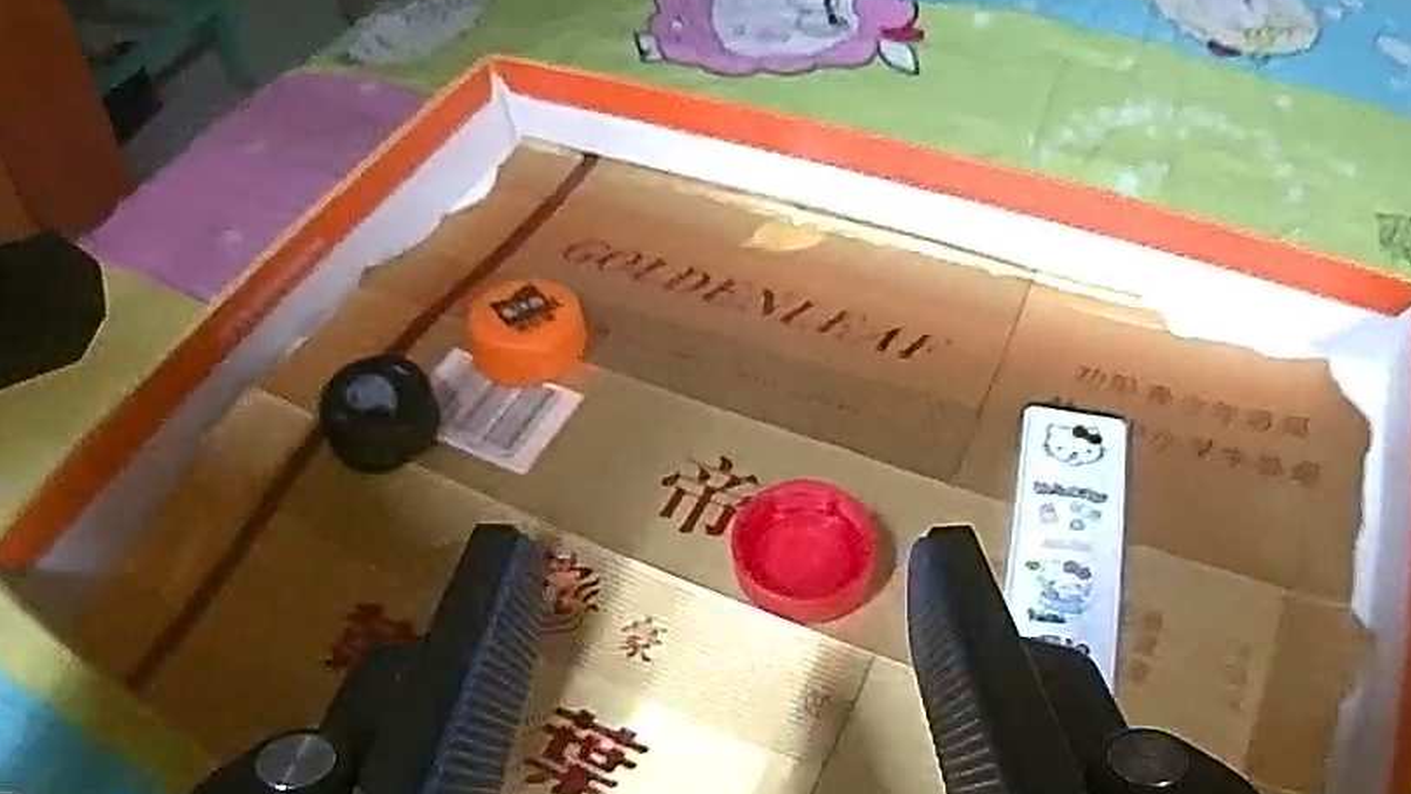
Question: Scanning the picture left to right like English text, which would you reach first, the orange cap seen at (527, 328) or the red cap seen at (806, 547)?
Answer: the orange cap

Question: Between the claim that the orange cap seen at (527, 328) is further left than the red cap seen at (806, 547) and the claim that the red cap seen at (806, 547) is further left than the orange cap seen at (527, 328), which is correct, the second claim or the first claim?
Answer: the first claim

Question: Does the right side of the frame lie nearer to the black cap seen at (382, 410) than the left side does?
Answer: no

